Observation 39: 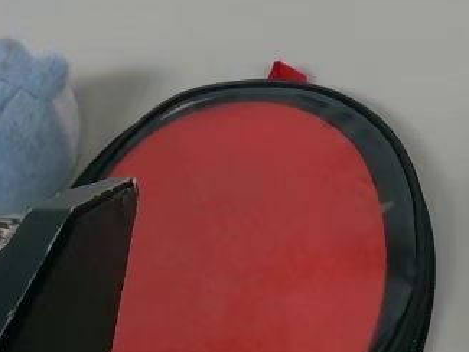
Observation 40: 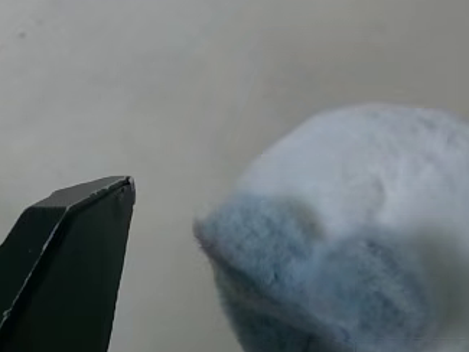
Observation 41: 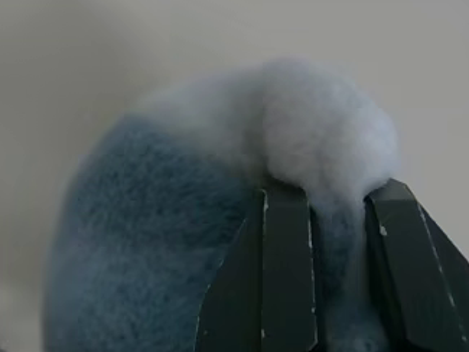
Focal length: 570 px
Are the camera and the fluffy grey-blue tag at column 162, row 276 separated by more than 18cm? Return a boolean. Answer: False
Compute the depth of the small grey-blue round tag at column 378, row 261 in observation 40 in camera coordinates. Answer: 7.8cm
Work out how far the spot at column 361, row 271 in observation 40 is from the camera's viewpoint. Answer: 7.8cm
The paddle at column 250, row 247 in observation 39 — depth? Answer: 24.9cm
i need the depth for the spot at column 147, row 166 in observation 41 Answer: 10.4cm
